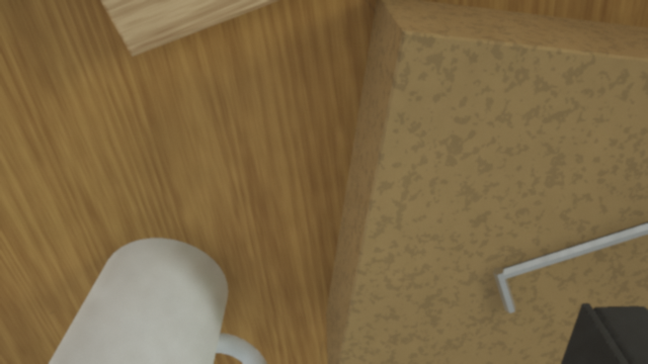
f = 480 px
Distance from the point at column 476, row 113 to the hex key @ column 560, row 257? ~3 inches
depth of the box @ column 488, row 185 ~6 inches
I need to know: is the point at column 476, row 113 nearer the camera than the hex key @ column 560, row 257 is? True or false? True
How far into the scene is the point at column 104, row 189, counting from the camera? ~9 inches
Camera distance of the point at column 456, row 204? ~7 inches
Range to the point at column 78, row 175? ~9 inches
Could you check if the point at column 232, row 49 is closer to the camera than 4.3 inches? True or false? False
